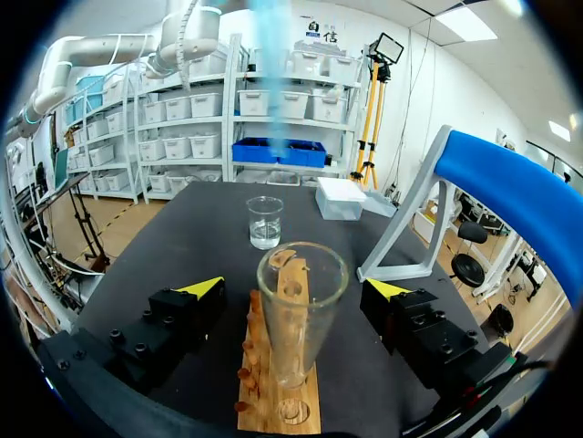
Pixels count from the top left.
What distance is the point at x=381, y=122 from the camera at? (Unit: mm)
approx. 1988 mm
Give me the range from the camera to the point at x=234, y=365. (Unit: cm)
approx. 16.3 cm
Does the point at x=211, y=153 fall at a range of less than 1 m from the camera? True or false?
false
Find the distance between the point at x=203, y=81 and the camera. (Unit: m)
approx. 1.379 m
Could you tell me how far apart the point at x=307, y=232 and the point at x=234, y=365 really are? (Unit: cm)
approx. 30.5 cm
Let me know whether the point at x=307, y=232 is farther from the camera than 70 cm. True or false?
false
